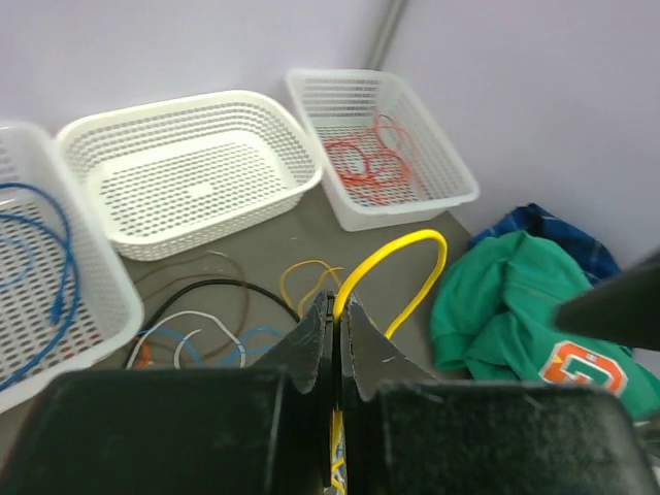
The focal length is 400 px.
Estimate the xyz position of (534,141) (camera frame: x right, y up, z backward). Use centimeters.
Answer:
(33.0, 17.6, -66.2)

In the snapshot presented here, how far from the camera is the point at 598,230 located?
63.6 centimetres

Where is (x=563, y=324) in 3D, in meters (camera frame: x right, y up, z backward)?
(0.114, -0.038, -0.199)

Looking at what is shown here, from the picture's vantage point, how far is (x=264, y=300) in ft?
1.902

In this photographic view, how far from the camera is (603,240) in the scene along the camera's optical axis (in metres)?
0.635

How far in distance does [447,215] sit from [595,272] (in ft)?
0.896

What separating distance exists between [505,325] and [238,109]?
557 millimetres

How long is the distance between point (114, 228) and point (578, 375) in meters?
0.653

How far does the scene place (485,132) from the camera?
0.725 meters

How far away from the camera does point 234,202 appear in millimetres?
659

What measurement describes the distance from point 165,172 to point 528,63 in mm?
604

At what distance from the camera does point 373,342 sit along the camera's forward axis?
0.093 metres

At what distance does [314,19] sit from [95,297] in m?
0.557

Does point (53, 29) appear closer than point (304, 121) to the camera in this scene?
Yes

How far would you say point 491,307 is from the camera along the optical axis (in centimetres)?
56.3

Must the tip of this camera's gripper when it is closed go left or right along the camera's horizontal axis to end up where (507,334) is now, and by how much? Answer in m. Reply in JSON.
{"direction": "right", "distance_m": 0.224}

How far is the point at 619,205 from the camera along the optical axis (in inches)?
23.60

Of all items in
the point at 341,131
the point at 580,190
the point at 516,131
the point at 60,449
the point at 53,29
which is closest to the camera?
the point at 60,449

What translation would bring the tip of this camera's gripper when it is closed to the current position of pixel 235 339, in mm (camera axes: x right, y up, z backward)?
(-134, -103, -387)

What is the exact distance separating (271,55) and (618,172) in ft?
1.901

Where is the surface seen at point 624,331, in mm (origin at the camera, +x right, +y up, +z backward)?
(143, -41, -197)

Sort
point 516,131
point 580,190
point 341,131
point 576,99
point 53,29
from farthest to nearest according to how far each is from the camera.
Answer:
point 341,131, point 516,131, point 580,190, point 576,99, point 53,29

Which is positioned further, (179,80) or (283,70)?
(283,70)

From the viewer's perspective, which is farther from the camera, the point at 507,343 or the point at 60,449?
the point at 507,343

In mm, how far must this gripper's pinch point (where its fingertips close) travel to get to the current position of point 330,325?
41

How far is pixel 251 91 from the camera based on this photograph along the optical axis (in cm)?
72.4

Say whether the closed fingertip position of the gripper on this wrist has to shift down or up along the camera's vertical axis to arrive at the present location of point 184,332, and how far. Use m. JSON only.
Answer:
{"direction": "down", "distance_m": 0.091}
